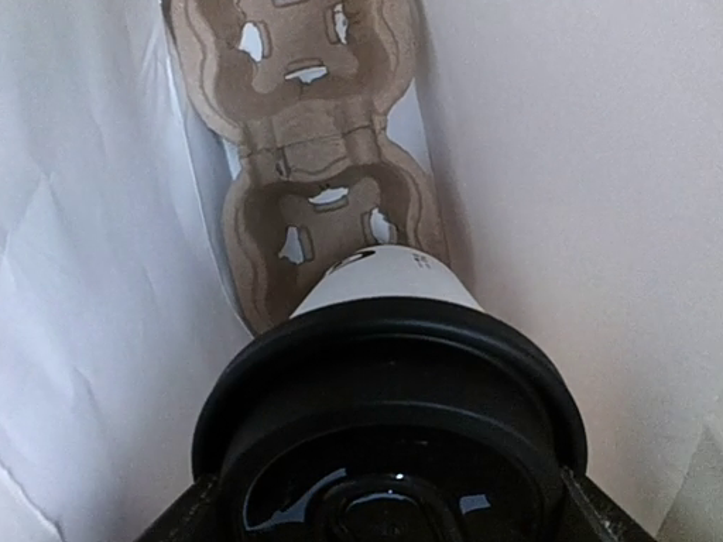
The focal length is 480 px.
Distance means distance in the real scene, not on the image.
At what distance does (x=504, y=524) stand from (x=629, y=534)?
25 millimetres

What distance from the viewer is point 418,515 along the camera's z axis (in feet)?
0.259

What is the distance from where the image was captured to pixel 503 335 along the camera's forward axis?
0.287 feet

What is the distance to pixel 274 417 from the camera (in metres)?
0.080

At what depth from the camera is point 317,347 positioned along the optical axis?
3.47 inches

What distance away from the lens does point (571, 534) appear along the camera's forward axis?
0.077m

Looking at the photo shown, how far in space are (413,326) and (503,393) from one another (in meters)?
0.021

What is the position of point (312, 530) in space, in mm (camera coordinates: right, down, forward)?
(-10, 49, 81)

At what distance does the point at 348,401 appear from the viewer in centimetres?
7.5

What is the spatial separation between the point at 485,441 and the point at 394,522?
0.024 meters

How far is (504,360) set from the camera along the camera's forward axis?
88mm

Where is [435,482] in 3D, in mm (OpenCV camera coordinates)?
(13, 37, 79)

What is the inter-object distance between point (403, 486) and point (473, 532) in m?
0.020

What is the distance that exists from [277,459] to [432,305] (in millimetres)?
40

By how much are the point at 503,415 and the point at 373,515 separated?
30 mm

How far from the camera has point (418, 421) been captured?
0.243 feet

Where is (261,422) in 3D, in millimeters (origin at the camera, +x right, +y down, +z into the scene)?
(-18, 27, 80)

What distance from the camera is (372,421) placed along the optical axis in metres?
0.074
